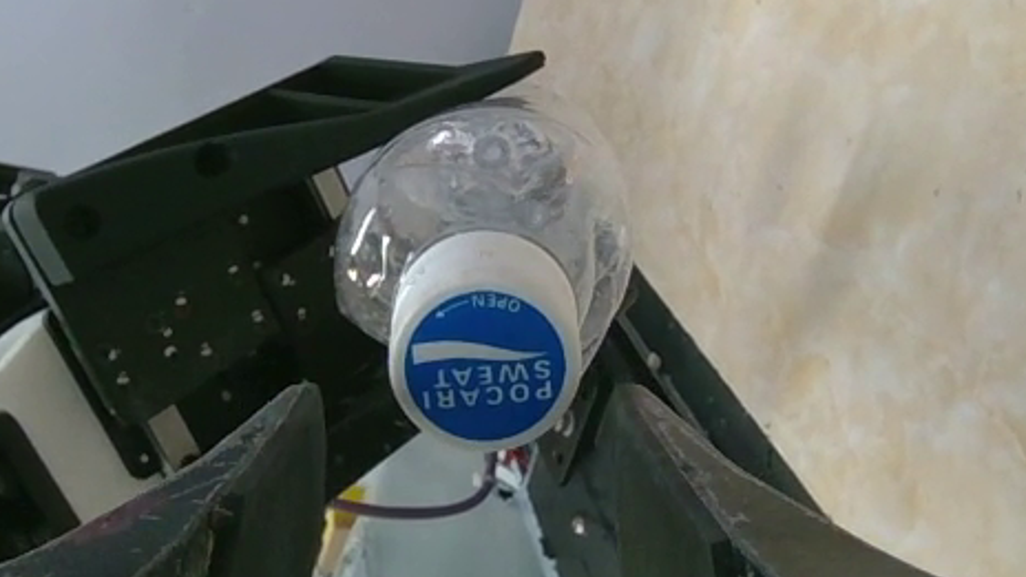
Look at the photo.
### The white cap at (483, 321) less wide than 13mm? True or false?
False

### What's the depth to the bottle at (483, 237)?
Looks like 154mm.

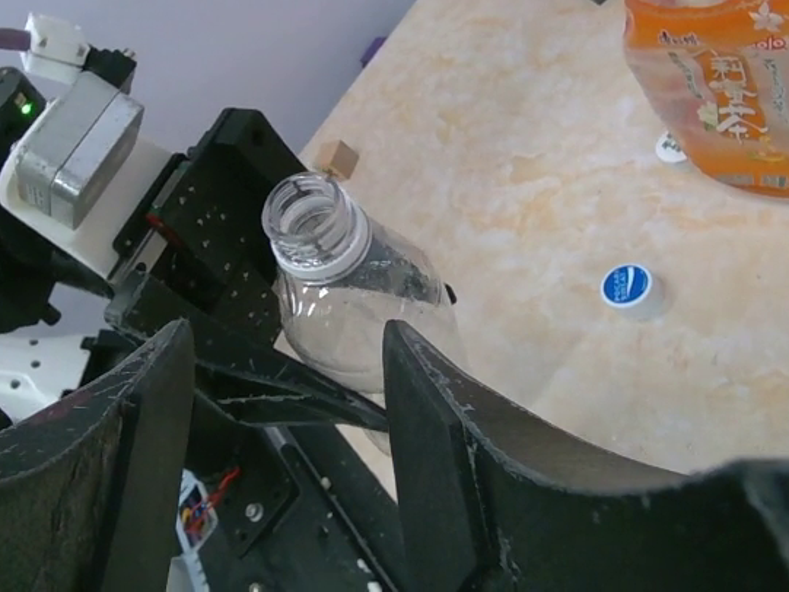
### What's the depth to the white cap at (630, 289)?
Looks like 352mm.

